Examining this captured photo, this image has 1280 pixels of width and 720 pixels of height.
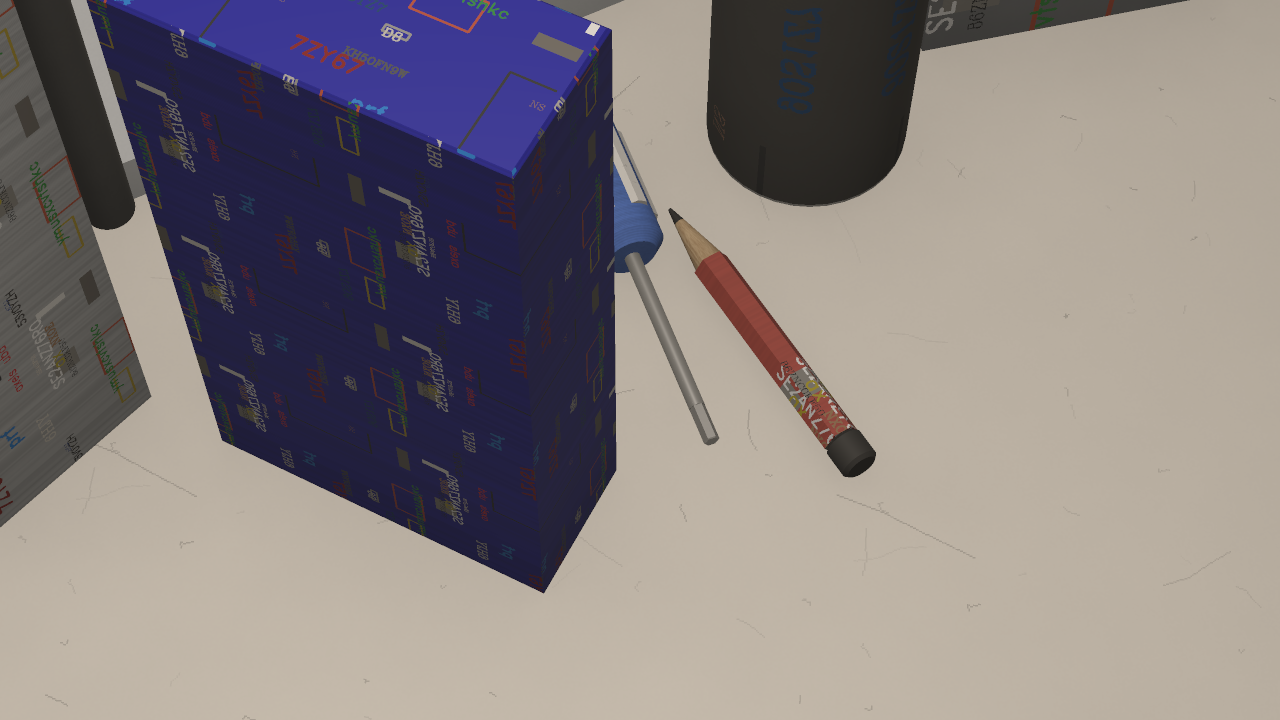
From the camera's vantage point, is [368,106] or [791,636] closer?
[368,106]

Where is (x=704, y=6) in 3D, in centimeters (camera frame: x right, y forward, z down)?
(1.8, 66.0, -9.8)

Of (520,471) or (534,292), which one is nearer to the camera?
(534,292)

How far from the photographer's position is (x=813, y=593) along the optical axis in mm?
569

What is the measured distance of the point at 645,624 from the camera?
1.854ft

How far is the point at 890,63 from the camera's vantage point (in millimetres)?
578

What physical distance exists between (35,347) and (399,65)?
15.3 cm

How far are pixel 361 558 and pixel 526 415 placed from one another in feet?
0.320

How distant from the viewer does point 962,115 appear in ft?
2.104

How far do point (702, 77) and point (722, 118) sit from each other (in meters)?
0.040

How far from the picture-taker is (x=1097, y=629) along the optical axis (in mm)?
565

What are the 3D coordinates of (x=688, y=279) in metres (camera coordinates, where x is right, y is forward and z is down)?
(0.013, 0.614, -0.021)

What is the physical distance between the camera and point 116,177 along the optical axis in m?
0.607

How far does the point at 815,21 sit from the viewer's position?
21.86 inches

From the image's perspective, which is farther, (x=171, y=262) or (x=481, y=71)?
(x=171, y=262)

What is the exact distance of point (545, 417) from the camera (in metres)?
0.504

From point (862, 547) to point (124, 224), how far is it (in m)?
0.210
